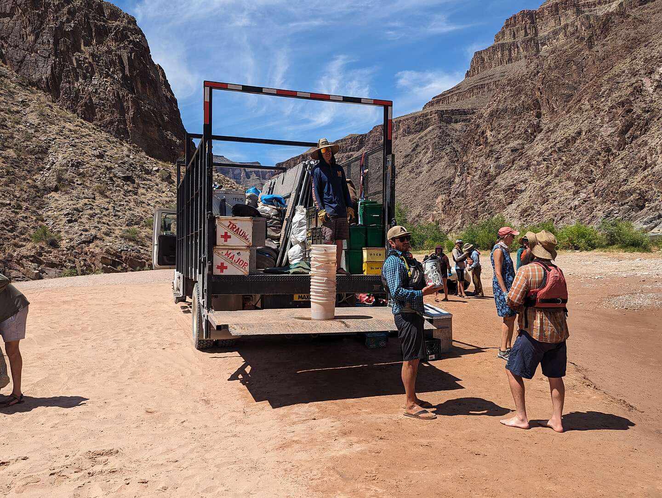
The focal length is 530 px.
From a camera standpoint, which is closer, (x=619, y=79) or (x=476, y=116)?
(x=619, y=79)

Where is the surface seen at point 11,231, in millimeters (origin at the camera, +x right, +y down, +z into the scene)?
(-18126, -1005, 29969)

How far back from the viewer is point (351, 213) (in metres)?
6.93

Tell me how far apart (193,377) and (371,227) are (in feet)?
10.2

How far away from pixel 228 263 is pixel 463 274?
34.7ft

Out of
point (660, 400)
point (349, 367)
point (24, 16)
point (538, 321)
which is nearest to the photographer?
point (538, 321)

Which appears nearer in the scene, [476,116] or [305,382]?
[305,382]

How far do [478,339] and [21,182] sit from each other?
111 feet

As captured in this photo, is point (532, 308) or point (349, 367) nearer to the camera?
point (532, 308)

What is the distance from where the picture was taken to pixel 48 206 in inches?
1318

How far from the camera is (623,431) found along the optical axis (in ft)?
15.7

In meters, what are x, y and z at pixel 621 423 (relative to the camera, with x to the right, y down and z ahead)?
(2.77, 1.67, 5.04)

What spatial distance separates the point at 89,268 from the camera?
29.8m

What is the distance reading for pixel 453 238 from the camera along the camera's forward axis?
1784 inches

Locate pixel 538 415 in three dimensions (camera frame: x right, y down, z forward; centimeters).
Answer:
(202, 163, 515)

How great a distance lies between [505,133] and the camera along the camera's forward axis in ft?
216

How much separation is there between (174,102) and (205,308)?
56138mm

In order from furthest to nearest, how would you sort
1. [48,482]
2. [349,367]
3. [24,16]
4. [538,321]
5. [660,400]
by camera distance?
1. [24,16]
2. [349,367]
3. [660,400]
4. [538,321]
5. [48,482]

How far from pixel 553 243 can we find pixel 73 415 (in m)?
4.96

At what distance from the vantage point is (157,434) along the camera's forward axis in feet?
15.8

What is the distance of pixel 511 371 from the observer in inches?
185

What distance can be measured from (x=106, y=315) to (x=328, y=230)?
7.67 m

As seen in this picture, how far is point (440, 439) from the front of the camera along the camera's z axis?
4449 mm
